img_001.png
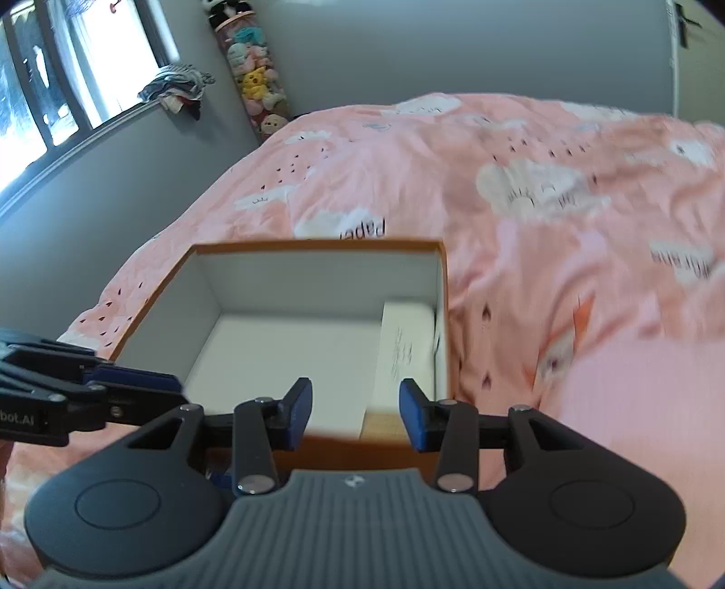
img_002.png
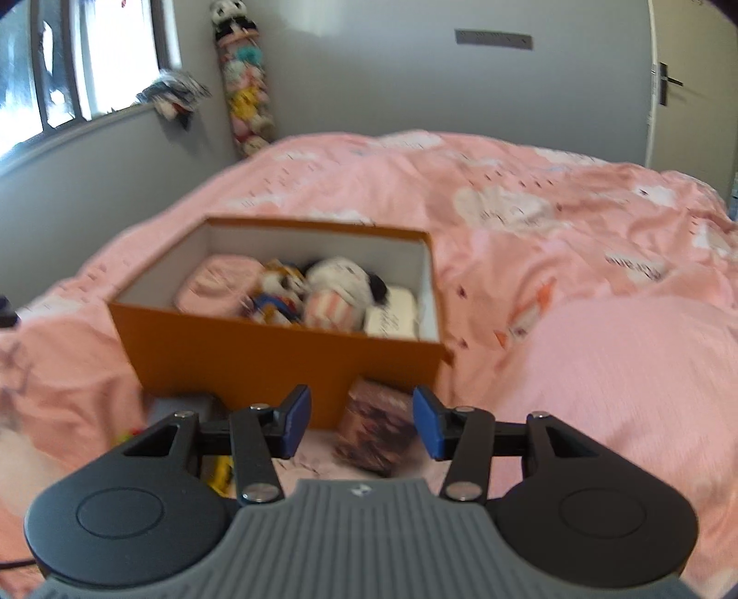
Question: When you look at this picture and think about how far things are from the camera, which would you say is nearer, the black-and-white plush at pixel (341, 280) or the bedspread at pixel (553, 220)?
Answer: the black-and-white plush

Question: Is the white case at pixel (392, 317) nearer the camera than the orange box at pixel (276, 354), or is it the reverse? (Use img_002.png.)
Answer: the orange box

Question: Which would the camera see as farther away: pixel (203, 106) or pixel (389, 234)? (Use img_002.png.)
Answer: pixel (203, 106)

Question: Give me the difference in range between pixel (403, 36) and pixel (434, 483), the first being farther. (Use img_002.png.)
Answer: 119.8 centimeters

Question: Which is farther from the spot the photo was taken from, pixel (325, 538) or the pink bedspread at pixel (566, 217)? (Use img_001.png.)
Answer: the pink bedspread at pixel (566, 217)

